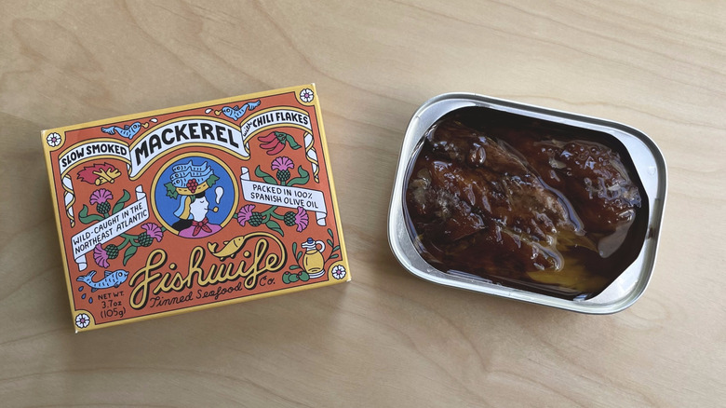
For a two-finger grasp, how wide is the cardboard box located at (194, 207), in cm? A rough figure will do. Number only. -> 11
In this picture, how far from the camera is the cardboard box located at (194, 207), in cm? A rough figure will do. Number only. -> 24
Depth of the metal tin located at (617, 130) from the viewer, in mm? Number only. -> 243
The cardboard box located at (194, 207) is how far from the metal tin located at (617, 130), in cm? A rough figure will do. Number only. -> 17
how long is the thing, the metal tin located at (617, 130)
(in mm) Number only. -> 106
